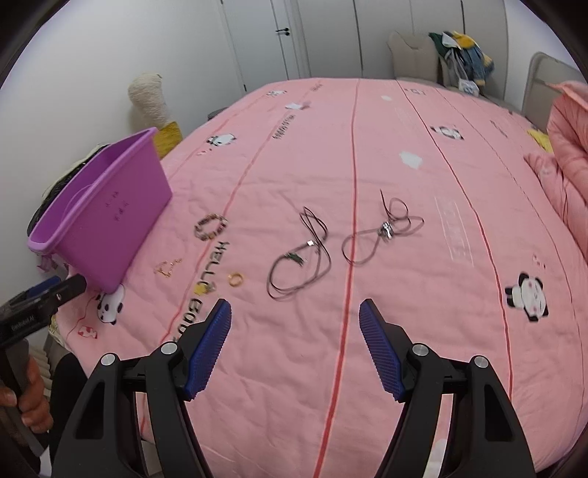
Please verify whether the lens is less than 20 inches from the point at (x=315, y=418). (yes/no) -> Yes.
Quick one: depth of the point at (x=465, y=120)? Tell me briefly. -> The point at (x=465, y=120) is at a depth of 24.0 inches.
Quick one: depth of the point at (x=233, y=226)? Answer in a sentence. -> The z-distance from the camera to the point at (x=233, y=226) is 15.7 inches.
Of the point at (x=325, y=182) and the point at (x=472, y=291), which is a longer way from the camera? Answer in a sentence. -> For the point at (x=325, y=182) versus the point at (x=472, y=291), the deeper object is the point at (x=325, y=182).
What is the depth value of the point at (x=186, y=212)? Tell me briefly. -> The point at (x=186, y=212) is at a depth of 17.6 inches.
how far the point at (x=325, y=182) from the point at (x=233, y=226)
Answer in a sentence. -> The actual distance between the point at (x=325, y=182) and the point at (x=233, y=226) is close to 7.9 inches.
